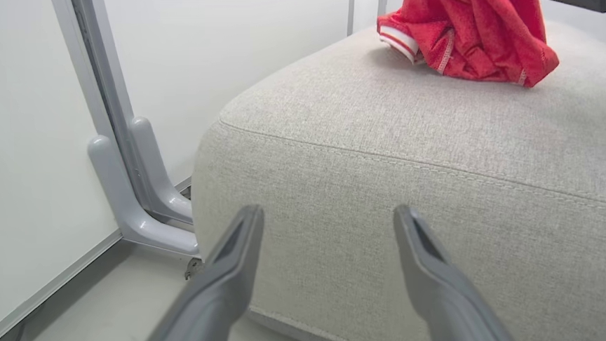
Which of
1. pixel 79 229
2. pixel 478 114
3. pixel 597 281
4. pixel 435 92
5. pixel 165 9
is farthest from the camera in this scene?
pixel 165 9

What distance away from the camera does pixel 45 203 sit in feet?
1.619

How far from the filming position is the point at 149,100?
0.625m

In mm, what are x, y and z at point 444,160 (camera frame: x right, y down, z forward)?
(111, -8, 259)

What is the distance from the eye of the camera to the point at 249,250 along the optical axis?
0.299 feet

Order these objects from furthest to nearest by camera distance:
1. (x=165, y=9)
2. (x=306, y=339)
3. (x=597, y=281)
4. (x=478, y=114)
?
(x=165, y=9) → (x=306, y=339) → (x=478, y=114) → (x=597, y=281)

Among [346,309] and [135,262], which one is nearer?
[346,309]

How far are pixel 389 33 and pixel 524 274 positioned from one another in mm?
274

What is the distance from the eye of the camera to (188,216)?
2.190 feet

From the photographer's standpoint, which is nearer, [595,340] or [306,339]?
[595,340]

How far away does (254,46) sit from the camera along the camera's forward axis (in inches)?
34.16

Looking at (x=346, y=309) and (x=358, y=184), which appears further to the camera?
(x=346, y=309)

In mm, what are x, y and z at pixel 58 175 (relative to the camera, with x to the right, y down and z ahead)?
(-338, 7, 504)

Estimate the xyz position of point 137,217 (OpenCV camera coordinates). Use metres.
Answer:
(-0.287, 0.084, 0.624)

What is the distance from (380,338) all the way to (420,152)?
19.3 centimetres

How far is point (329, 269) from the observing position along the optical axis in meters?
0.315

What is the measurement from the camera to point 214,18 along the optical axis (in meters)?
0.724

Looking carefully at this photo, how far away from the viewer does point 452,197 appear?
0.249m

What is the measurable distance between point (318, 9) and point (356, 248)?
3.375 feet

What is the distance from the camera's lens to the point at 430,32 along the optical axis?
1.117 feet

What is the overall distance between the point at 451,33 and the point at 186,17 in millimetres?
502

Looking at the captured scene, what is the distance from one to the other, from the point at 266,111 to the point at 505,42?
0.236 m

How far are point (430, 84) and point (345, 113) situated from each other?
0.322 ft
